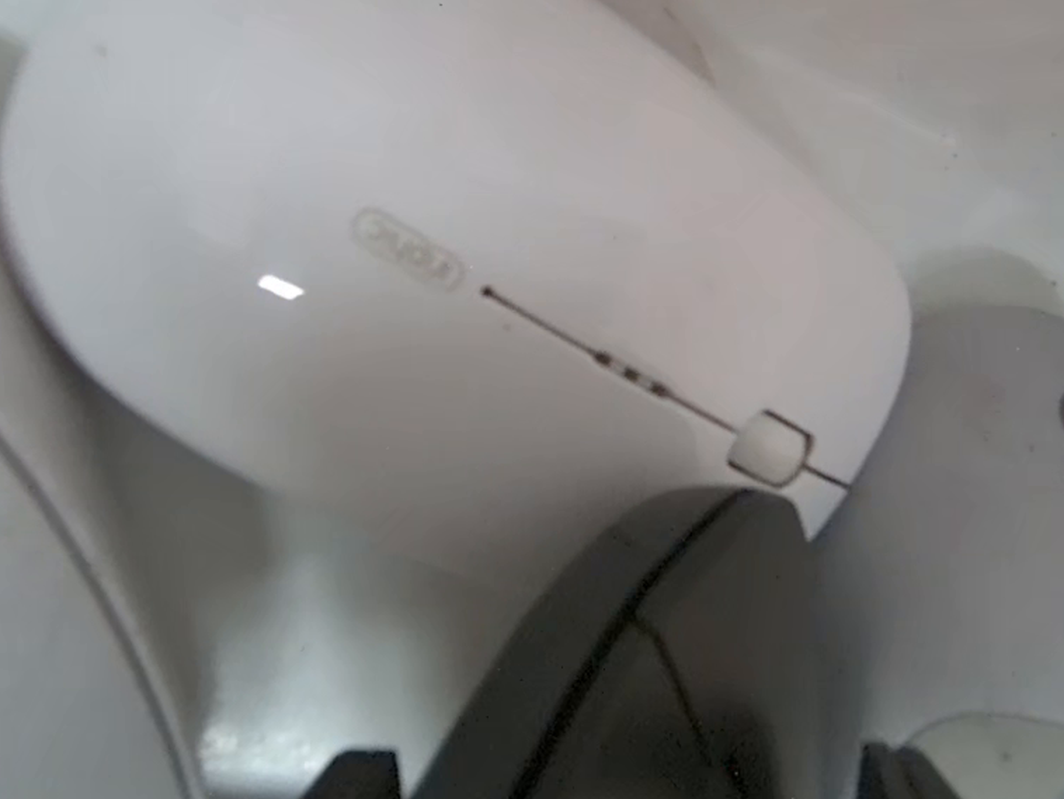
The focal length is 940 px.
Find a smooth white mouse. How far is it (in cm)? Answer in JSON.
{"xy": [406, 233], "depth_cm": 9.1}
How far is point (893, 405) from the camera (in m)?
0.131
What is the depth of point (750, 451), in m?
0.112
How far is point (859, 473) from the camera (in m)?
0.131
